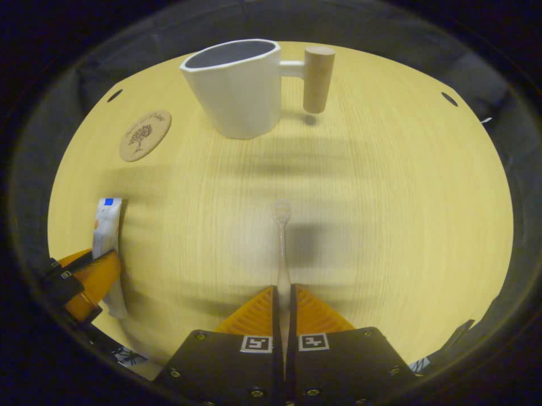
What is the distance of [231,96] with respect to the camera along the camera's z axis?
0.12 meters

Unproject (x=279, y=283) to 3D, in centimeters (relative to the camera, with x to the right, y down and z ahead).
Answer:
(0.7, 7.9, 14.1)

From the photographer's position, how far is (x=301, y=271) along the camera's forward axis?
0.15 metres

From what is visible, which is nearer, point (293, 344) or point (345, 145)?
point (293, 344)

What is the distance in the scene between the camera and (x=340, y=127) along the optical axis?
0.18 metres

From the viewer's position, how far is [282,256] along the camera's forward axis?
15.1 cm

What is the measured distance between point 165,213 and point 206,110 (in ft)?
0.40

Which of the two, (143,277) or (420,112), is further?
(420,112)

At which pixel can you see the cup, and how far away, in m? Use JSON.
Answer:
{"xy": [236, 84], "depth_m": 0.104}

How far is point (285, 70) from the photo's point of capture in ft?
0.36

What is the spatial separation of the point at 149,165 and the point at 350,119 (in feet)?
0.83

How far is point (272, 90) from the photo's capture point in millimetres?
126

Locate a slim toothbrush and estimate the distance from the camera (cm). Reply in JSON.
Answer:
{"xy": [282, 248], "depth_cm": 15.3}

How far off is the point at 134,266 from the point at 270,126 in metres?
0.24

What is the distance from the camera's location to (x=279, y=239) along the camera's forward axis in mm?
155

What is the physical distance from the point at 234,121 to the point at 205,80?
5.8 centimetres

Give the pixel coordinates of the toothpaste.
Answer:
[106,226]

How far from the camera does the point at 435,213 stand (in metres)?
0.15

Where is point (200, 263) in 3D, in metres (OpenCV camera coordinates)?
(-0.068, 0.065, 0.154)

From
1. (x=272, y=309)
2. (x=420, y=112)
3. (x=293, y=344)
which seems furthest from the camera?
(x=420, y=112)
